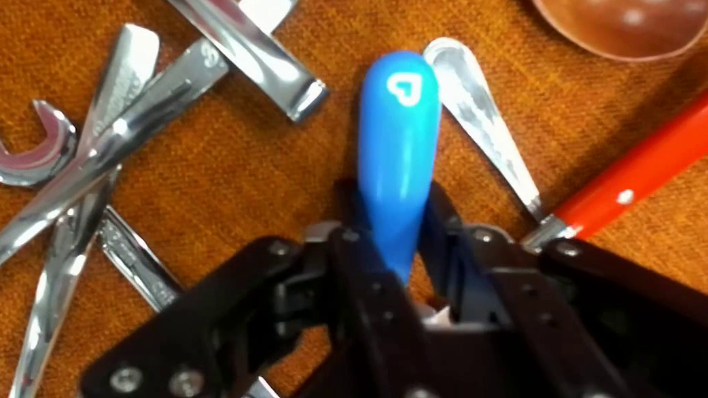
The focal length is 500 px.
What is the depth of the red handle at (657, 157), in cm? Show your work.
Physical size ≈ 1.5 cm
Opposite edges: (644, 140), (673, 176)
Size in pixels = √((673 − 644)² + (176 − 140)²) = 46 px
Distance = focal length × physical size / size in pixels = 500 × 1.5 / 46 = 16.3 cm
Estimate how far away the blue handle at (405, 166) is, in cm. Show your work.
Physical size ≈ 2.1 cm
Opposite edges: (359, 164), (432, 168)
Size in pixels = √((432 − 359)² + (168 − 164)²) = 73 px
Distance = focal length × physical size / size in pixels = 500 × 2.1 / 73 = 14.4 cm
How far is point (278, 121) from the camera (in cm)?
16.9
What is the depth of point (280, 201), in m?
0.171
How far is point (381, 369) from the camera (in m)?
0.075
